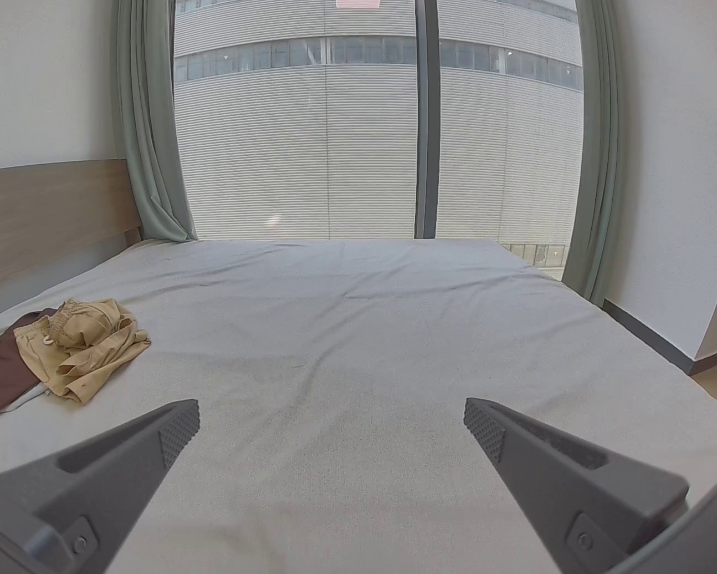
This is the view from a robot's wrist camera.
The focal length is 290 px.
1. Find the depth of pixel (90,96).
approximately 86.3 cm
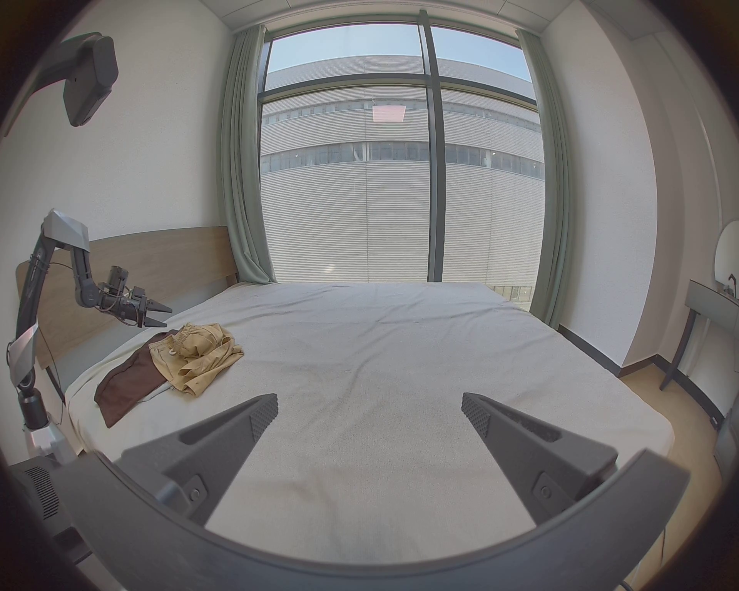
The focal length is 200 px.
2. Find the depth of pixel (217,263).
approximately 126.0 cm
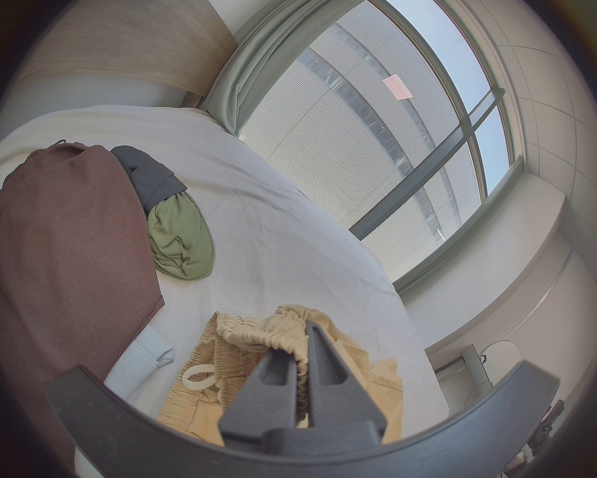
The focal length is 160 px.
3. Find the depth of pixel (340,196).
approximately 135.5 cm
